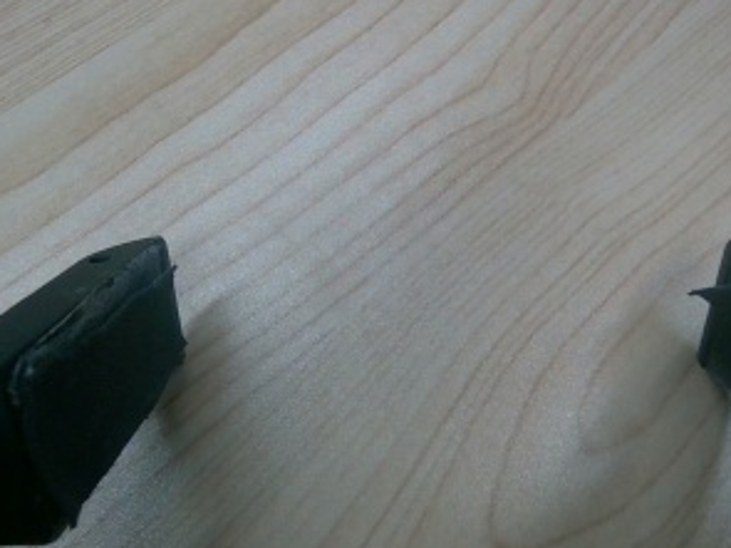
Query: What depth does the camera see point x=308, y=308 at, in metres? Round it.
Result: 0.10 m
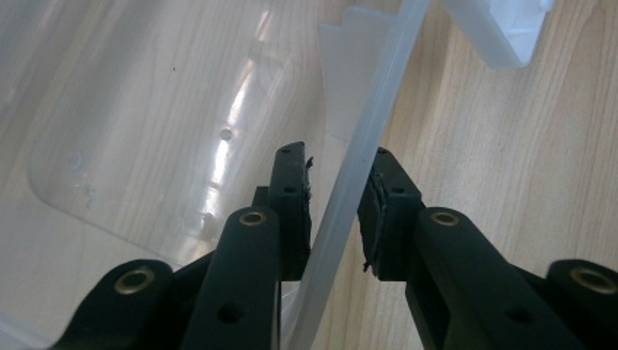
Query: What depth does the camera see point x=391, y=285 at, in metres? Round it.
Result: 0.15 m
